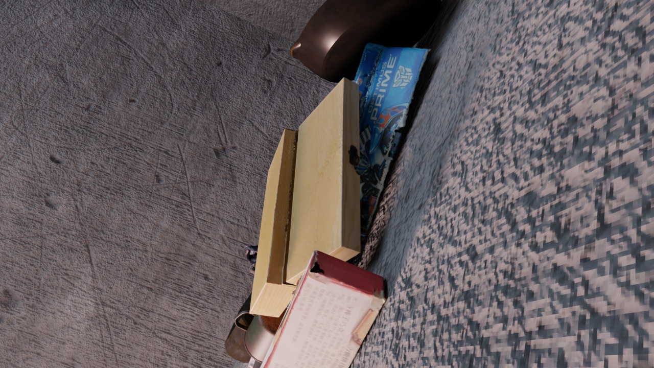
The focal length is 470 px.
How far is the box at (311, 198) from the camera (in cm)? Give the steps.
Endpoints: (345, 79), (254, 314)
Physical span: about 34.3 cm
Span in pixels = sqrt((345 - 254)^2 + (314 - 79)^2) = 252 px
Depth = focal length * physical span / span in pixels = 470 * 34.3 / 252 = 64.0 cm
